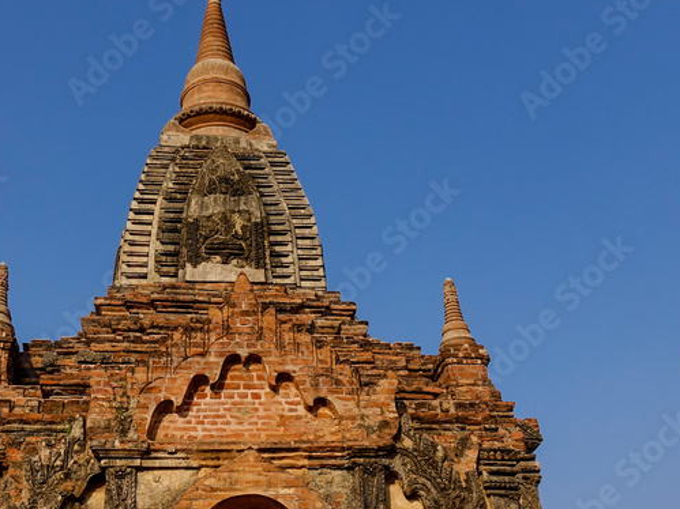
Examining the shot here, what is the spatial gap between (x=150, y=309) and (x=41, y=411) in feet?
13.4

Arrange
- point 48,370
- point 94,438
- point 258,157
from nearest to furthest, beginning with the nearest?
point 94,438 → point 48,370 → point 258,157

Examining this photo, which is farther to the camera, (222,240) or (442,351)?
(222,240)

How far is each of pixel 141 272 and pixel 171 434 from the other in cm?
830

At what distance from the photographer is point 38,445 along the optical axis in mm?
12871

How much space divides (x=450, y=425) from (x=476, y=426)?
0.37 m

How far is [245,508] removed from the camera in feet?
39.0

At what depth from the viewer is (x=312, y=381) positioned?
12.8 m

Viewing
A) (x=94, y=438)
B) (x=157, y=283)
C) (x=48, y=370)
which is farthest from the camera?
(x=157, y=283)

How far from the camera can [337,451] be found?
39.9ft

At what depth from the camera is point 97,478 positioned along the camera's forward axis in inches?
494

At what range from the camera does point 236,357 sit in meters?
12.9

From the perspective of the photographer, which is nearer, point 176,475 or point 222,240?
point 176,475

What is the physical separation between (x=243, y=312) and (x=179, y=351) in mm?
1069

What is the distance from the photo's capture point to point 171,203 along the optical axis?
20.9 metres

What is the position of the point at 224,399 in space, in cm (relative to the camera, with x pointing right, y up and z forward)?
(-154, -193, 1261)

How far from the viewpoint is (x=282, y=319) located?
535 inches

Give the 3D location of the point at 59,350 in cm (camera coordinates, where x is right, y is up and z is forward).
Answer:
(-493, -169, 1644)

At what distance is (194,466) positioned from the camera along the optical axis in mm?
11996

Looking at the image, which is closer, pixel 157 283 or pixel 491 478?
pixel 491 478

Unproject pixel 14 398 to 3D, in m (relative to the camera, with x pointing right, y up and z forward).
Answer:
(-4.82, -2.13, 13.74)

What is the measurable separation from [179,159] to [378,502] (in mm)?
11900

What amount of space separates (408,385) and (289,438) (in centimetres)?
326
